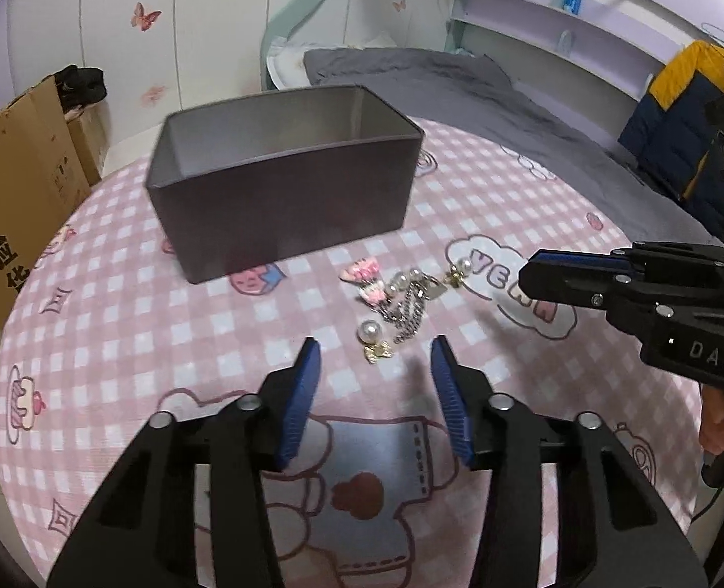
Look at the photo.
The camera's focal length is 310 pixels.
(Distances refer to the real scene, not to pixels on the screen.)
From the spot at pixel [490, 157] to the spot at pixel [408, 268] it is 188 millimetres.
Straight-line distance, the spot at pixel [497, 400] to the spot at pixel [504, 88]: 1581 millimetres.
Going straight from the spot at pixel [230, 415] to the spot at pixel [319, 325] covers 81 millimetres.
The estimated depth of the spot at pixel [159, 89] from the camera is 825 millimetres.
